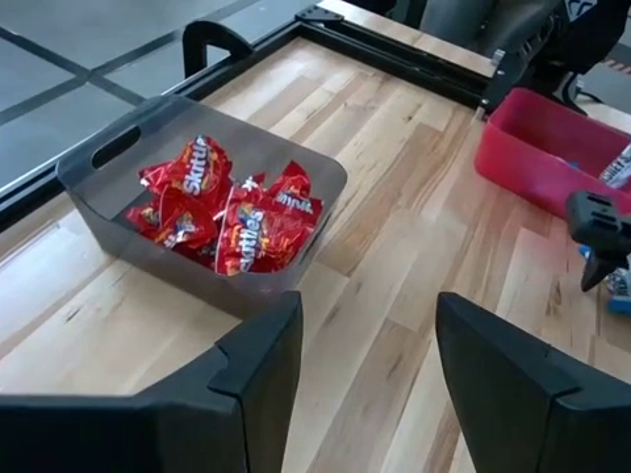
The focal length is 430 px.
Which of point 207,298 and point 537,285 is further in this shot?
point 537,285

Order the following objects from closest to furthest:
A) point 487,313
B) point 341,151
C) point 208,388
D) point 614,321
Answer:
point 208,388, point 487,313, point 614,321, point 341,151

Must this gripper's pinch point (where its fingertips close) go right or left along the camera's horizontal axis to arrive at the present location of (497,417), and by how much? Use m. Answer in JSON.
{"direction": "right", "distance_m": 0.017}

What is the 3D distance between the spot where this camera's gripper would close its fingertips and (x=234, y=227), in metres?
0.23

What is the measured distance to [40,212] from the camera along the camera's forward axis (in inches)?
15.33

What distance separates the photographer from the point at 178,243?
1.089ft

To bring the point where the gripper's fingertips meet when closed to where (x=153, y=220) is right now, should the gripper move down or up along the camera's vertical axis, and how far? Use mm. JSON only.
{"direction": "up", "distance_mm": 34}

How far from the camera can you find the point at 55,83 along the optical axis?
6.291 ft

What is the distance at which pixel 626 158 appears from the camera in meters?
0.49

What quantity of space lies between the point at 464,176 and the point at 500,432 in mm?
475

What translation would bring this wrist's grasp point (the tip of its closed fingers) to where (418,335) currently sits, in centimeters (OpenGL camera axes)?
(7.4, -6.5, -25.2)

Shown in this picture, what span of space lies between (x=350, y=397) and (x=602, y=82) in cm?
320.5

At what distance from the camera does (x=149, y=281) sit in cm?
36.0

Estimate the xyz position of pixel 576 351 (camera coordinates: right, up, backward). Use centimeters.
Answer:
(23.6, -10.4, -37.0)

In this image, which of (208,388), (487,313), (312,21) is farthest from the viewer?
(312,21)

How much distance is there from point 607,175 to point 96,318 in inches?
22.90

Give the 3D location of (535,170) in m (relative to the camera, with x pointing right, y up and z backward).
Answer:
(0.248, 0.075, -0.467)

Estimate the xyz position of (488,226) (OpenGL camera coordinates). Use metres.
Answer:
(0.190, 0.011, -0.459)

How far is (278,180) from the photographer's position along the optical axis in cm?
36.9

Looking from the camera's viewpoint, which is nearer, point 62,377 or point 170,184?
point 62,377

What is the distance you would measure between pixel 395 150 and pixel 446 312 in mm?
452

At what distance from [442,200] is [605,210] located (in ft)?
0.54

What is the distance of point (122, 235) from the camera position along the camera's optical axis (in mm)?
333

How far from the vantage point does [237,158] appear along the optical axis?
388 millimetres

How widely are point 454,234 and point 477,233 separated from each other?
2.9 cm

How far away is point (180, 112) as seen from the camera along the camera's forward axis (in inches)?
15.72
